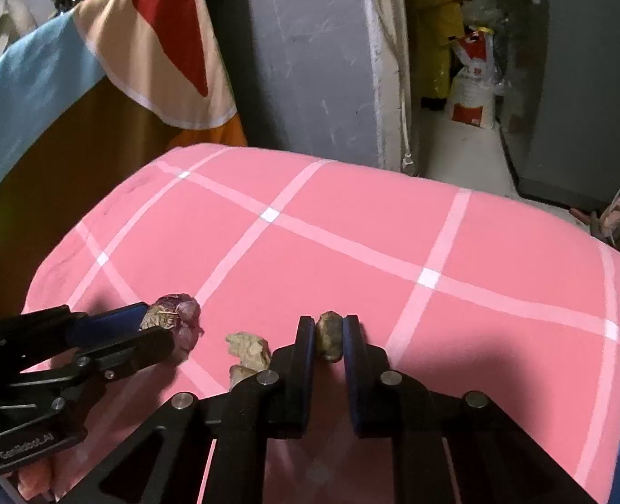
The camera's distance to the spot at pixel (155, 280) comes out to 16.5 cm.
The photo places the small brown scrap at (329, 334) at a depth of 11.5 cm.
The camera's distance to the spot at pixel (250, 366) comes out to 11.5 cm.
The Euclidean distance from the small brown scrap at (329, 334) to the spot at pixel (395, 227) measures 7.5 cm.
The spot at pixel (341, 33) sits 35.2 cm from the camera.
